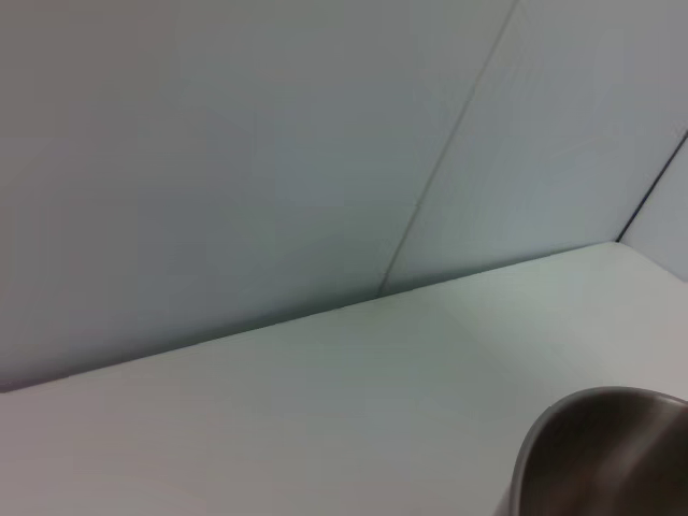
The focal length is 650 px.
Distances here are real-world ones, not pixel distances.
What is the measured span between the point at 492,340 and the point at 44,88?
36.6 cm

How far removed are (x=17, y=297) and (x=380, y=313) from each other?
25.2 centimetres

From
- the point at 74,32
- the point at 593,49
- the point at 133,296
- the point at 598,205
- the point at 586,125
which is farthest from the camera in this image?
the point at 598,205

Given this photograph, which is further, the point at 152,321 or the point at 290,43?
the point at 152,321

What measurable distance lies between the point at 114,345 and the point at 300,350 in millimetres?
114

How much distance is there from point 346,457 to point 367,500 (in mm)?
28

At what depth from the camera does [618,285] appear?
2.240ft

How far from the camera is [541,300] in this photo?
0.597 metres

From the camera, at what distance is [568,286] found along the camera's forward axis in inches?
25.20

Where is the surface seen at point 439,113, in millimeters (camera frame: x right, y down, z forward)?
(68, -99, 438)

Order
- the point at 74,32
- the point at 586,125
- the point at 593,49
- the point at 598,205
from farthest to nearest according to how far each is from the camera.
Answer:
the point at 598,205, the point at 586,125, the point at 593,49, the point at 74,32

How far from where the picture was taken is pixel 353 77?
0.369 m

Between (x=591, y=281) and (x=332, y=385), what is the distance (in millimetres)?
373

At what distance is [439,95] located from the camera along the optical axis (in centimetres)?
42.6

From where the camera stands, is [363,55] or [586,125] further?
[586,125]

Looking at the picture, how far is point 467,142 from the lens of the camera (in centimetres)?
47.9

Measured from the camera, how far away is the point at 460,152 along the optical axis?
18.97 inches

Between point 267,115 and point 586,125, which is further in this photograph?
point 586,125

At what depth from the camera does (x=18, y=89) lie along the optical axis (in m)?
0.266

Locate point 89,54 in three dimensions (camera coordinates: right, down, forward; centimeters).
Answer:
(-10.2, -8.6, 27.3)

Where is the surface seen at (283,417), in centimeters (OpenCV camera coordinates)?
(-3.0, 8.9, 37.2)

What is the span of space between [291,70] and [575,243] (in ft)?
1.625

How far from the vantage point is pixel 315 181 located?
1.321 ft
